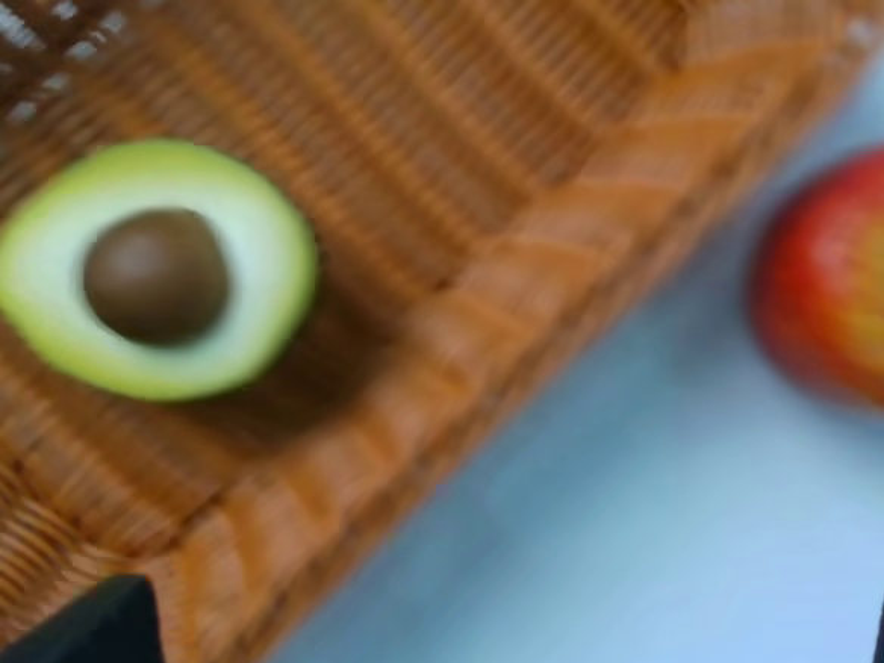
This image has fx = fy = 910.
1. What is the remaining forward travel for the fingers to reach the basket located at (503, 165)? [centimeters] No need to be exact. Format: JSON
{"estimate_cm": 19}
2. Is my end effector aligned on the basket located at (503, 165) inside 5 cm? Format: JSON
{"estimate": true}
